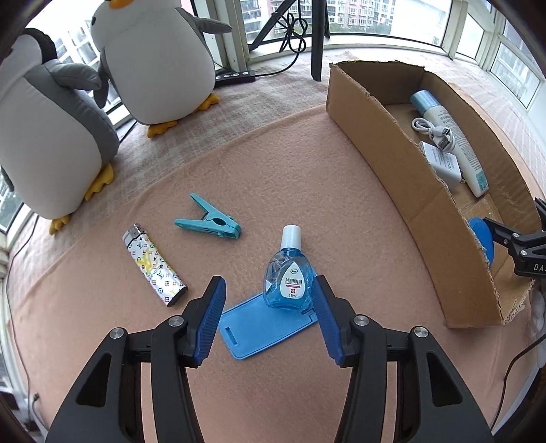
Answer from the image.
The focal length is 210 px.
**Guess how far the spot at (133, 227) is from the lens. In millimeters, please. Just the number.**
152

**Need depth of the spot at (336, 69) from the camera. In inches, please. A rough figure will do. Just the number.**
5

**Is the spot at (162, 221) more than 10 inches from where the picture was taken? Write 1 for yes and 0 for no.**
0

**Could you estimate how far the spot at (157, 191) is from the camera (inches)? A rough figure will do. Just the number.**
7

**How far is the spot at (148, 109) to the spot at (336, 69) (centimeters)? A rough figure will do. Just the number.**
19

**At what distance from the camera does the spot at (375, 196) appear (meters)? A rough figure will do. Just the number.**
0.15

